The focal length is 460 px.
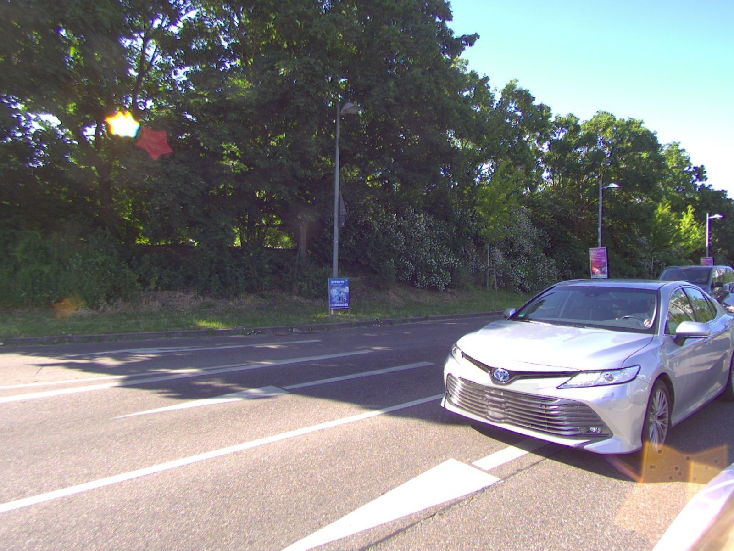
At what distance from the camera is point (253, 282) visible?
15.0m

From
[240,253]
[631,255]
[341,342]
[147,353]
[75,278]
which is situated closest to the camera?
[147,353]

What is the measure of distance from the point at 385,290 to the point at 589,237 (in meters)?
23.3

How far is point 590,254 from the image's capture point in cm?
2992

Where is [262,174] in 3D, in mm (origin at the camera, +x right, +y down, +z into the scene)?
(-3248, -3009, 13982)

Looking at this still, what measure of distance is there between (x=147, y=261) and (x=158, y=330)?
4.16m

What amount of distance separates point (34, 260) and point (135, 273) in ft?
8.06

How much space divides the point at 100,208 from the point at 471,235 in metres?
17.8

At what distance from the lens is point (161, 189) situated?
11359 mm

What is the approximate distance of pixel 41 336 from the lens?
29.6ft

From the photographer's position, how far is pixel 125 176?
1148cm

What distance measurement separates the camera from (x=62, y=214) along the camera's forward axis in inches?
552

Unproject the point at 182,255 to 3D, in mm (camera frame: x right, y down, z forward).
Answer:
(-6629, -692, 16034)

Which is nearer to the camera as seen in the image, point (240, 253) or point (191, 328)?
point (191, 328)

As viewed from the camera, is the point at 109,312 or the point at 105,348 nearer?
the point at 105,348

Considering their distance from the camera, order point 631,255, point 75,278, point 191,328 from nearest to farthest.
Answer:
point 191,328 < point 75,278 < point 631,255

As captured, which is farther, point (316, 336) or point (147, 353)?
point (316, 336)

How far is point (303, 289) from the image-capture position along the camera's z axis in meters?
15.8

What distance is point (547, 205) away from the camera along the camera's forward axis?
30530 mm

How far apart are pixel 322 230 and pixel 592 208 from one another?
23.7 meters

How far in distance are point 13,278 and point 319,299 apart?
345 inches

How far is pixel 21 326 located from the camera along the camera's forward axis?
960cm

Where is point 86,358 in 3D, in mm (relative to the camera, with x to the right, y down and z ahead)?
(-4758, 1346, 7490)
